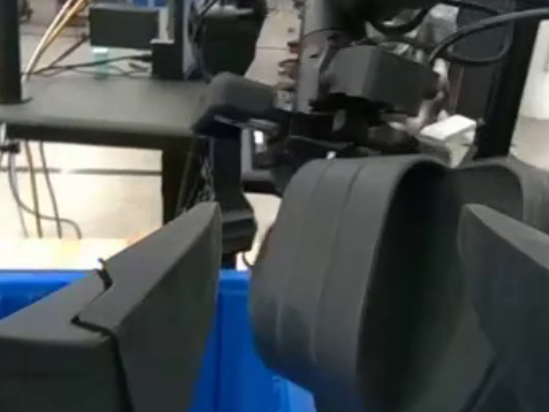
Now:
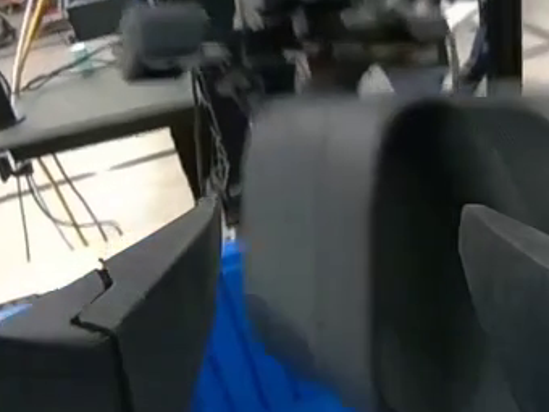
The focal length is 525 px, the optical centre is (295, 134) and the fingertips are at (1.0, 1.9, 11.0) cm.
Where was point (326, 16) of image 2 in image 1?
[360, 121]
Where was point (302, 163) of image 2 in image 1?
[330, 203]
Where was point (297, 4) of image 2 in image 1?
[342, 106]
